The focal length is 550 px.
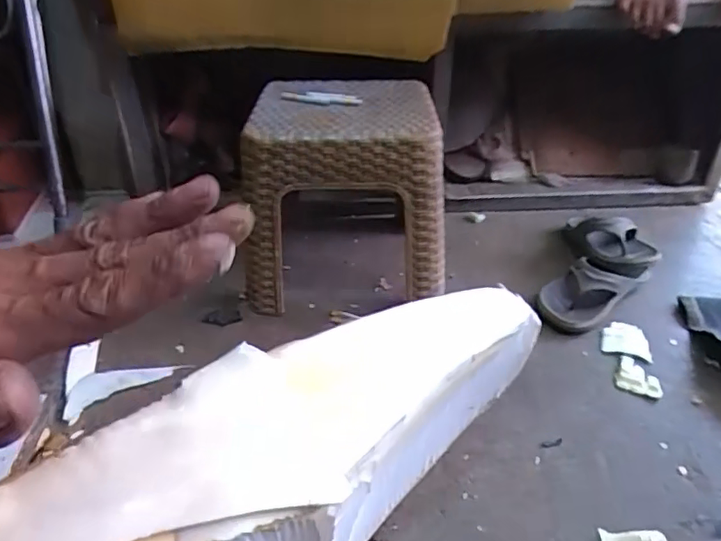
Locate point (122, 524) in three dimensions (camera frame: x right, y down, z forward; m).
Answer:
(-0.128, 0.136, 0.288)

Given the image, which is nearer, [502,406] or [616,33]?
[502,406]

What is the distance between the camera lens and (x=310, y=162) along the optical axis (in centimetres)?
74.6

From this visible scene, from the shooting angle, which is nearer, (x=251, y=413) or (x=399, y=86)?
(x=251, y=413)

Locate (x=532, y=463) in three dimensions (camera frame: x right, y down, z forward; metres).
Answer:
(0.207, 0.233, 0.664)

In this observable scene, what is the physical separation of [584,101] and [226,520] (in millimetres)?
1187

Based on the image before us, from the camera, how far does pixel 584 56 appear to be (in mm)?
1120

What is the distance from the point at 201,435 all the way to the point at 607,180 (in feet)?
3.846

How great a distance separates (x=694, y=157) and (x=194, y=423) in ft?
4.117

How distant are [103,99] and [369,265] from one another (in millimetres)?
597

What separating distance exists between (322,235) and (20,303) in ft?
2.983

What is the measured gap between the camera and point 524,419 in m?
0.714

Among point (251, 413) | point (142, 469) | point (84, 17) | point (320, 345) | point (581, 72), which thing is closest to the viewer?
point (142, 469)

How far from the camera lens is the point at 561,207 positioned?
1.188 metres

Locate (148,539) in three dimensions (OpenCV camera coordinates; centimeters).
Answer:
(-11.4, 14.4, 28.8)

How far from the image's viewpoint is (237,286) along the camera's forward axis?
917 mm

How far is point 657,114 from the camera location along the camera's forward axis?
1188 millimetres

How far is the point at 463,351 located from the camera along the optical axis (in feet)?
1.459

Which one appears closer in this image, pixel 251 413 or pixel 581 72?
pixel 251 413

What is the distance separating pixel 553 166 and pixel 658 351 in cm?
60.2

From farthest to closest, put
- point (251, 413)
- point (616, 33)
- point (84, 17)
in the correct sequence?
point (616, 33) → point (84, 17) → point (251, 413)

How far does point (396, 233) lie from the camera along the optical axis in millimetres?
1093

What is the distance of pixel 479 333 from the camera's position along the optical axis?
0.463 meters
